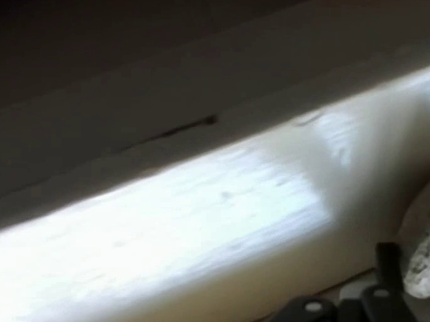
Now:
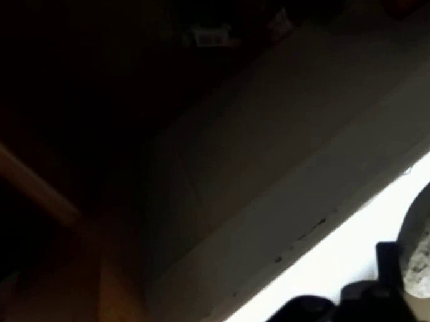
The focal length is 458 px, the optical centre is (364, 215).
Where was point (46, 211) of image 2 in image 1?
out of view
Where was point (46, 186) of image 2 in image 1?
out of view
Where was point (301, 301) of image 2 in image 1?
on the gripper
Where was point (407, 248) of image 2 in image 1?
on the gripper
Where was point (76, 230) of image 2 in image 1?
out of view
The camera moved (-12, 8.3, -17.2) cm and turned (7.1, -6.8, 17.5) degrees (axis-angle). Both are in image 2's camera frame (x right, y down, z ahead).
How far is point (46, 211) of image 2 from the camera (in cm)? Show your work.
In image 1: out of view, so can't triangulate
Depth by eye ≈ 35.3 cm
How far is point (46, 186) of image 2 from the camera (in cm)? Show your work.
In image 1: out of view, so can't triangulate
Depth by eye ≈ 34.9 cm
